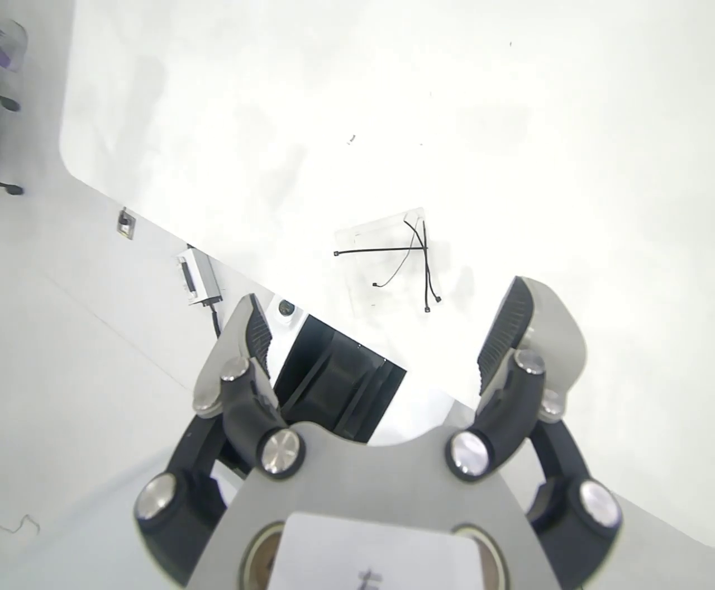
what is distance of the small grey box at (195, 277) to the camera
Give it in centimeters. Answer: 114.6
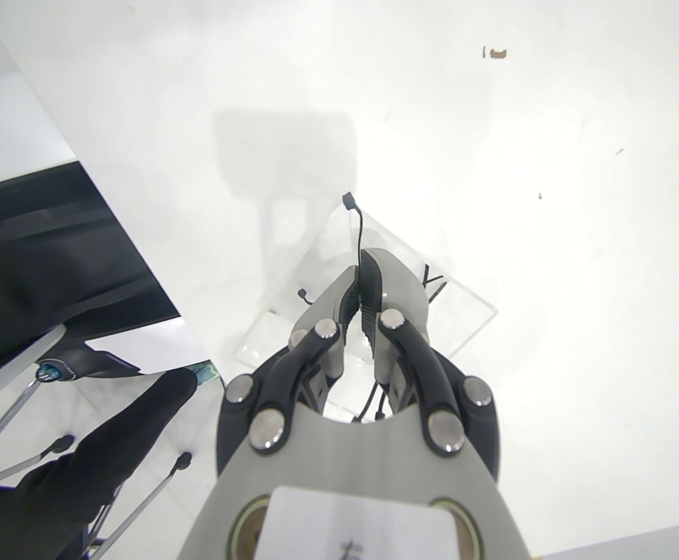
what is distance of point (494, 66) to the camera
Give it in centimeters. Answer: 11.5
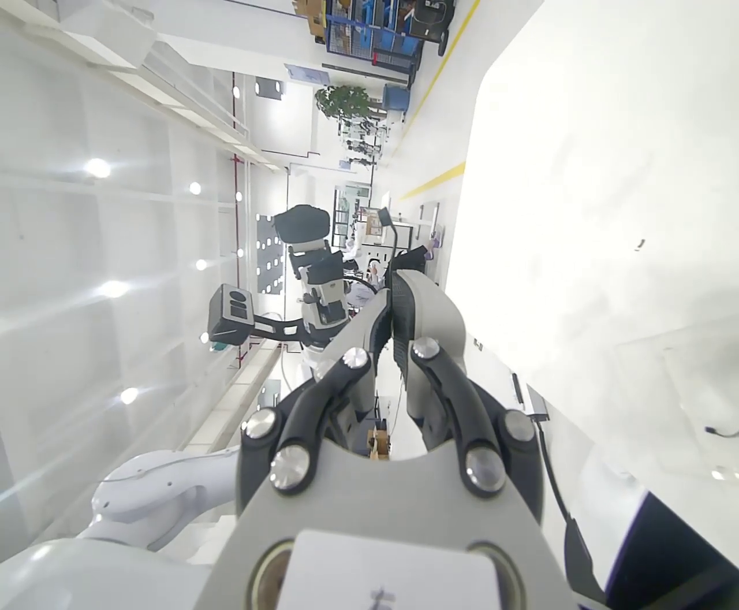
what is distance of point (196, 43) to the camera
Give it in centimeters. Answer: 415.0
